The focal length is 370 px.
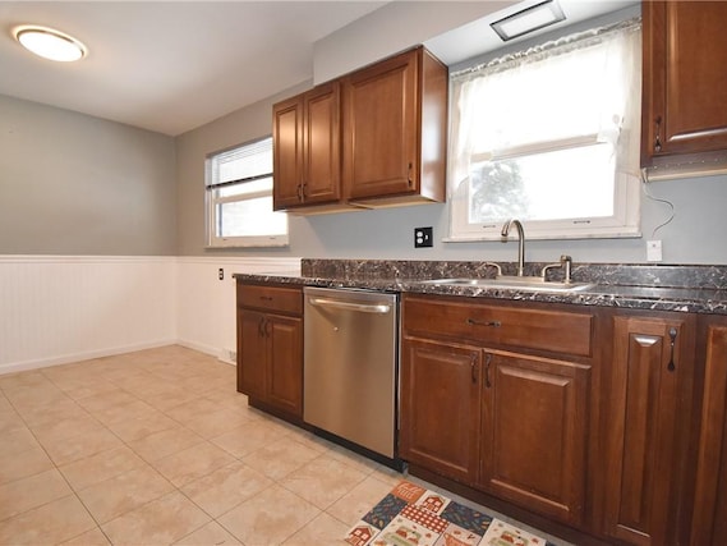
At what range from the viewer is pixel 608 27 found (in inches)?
66.0

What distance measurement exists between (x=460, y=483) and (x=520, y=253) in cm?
110

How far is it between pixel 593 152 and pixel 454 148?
696mm

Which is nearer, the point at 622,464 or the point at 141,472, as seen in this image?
the point at 622,464

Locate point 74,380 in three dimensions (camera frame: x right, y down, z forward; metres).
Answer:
(-2.39, 0.89, 3.12)

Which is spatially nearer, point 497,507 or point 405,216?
point 497,507

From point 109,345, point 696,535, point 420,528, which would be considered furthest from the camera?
point 109,345

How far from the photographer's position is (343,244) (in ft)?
8.94

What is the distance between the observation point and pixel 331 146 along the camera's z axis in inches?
91.1

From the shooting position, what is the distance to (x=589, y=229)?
5.78ft

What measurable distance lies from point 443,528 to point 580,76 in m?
2.10

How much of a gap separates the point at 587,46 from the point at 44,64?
3.57 meters

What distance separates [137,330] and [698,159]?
15.4ft

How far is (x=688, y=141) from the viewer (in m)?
1.29

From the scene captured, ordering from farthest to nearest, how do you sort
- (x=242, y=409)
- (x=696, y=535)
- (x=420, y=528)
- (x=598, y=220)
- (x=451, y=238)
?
1. (x=242, y=409)
2. (x=451, y=238)
3. (x=598, y=220)
4. (x=420, y=528)
5. (x=696, y=535)

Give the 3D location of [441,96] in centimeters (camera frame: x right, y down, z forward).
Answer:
(44, -99, 211)

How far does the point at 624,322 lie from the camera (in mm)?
1193

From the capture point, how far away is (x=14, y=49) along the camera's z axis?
2.56 m

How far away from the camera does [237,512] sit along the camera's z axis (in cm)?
155

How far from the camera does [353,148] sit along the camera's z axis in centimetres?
221

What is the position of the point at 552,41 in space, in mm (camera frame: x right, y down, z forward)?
(928, -1134, 1831)

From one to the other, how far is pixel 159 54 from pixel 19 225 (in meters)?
2.10

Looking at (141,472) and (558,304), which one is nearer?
(558,304)
